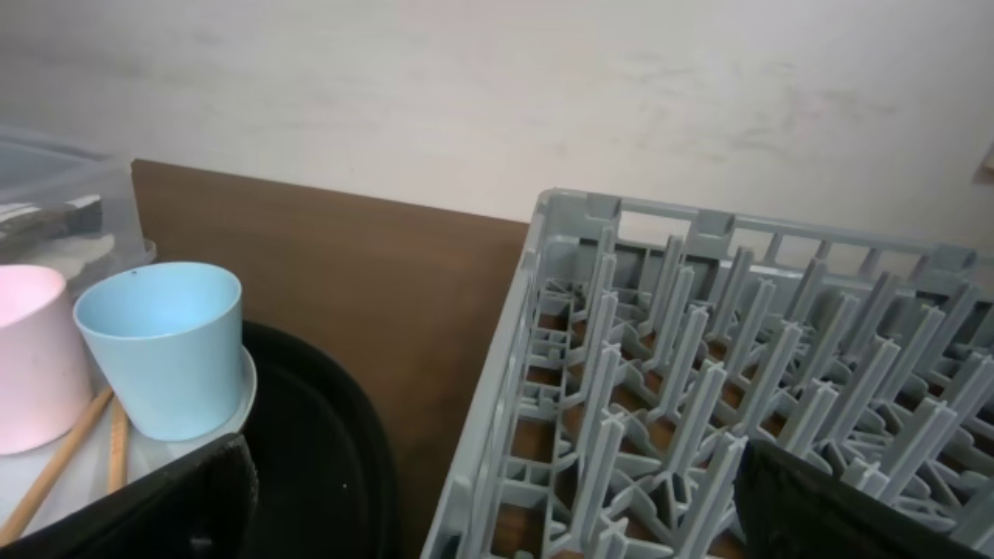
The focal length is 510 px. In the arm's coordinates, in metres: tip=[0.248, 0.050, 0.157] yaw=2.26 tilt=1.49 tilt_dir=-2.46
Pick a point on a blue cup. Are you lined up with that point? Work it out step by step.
Blue cup: pixel (157, 315)
Spot straight below the gripper: below the image
Error right in the image ≈ -0.191 m
Error up in the image ≈ 0.181 m
Image right, in the arm's axes = (cos(yaw), sin(yaw)) = (cos(2.26), sin(2.26)) = (-0.636, 0.772)
Image up, in the arm's axes = (-sin(yaw), cos(yaw)) = (-0.772, -0.636)
Move = error right · image right + error up · image up = -0.191 · (-0.636, 0.772) + 0.181 · (-0.772, -0.636) = (-0.018, -0.263) m
Target = tip + move = (0.248, 0.050) + (-0.018, -0.263) = (0.230, -0.213) m
Length of the move = √((-0.018)² + (-0.263)²) = 0.264 m
Lined up (within 0.02 m)? 0.264 ≥ 0.02, so no
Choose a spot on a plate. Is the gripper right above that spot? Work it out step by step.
Plate: pixel (81, 486)
Spot straight below the gripper: below the image
Error right in the image ≈ -0.205 m
Error up in the image ≈ 0.111 m
Image right, in the arm's axes = (cos(yaw), sin(yaw)) = (cos(2.26), sin(2.26)) = (-0.636, 0.772)
Image up, in the arm's axes = (-sin(yaw), cos(yaw)) = (-0.772, -0.636)
Move = error right · image right + error up · image up = -0.205 · (-0.636, 0.772) + 0.111 · (-0.772, -0.636) = (0.045, -0.229) m
Target = tip + move = (0.248, 0.050) + (0.045, -0.229) = (0.293, -0.179) m
Length of the move = √(0.045² + (-0.229)²) = 0.233 m
Lined up (within 0.02 m)? 0.233 ≥ 0.02, so no
